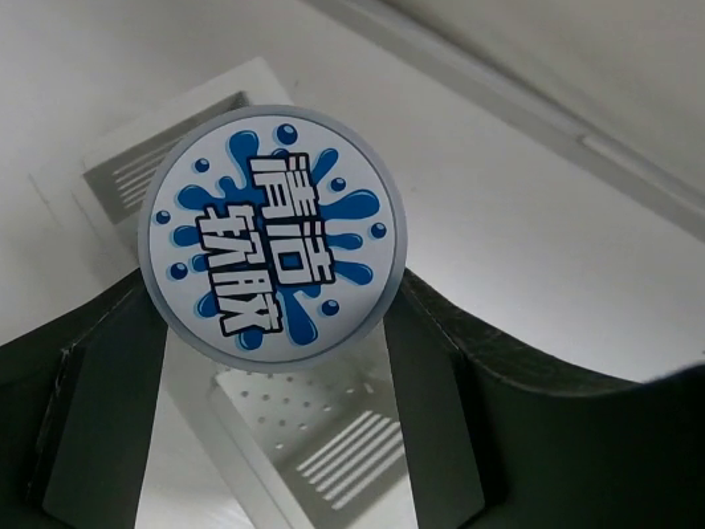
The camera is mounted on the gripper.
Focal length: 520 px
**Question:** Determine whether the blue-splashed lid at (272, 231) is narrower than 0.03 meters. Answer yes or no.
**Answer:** No

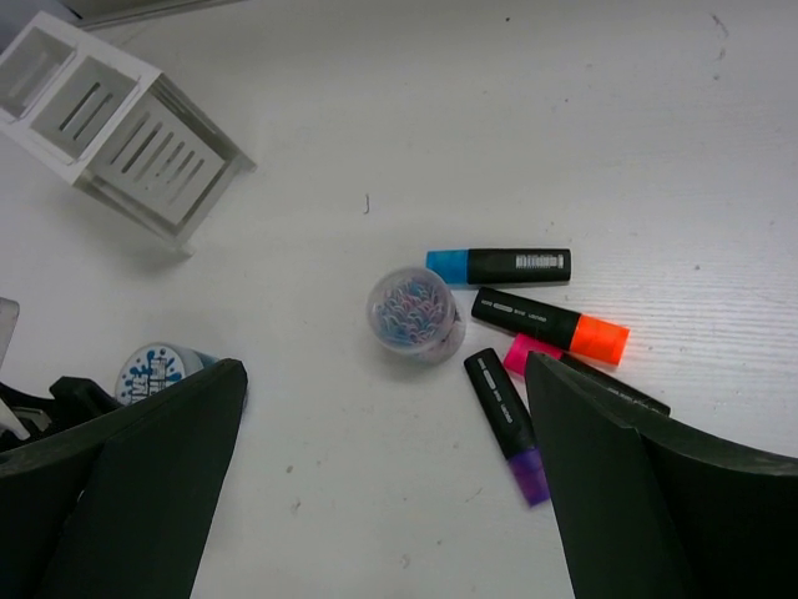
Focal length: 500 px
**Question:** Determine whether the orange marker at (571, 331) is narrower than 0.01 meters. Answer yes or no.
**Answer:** No

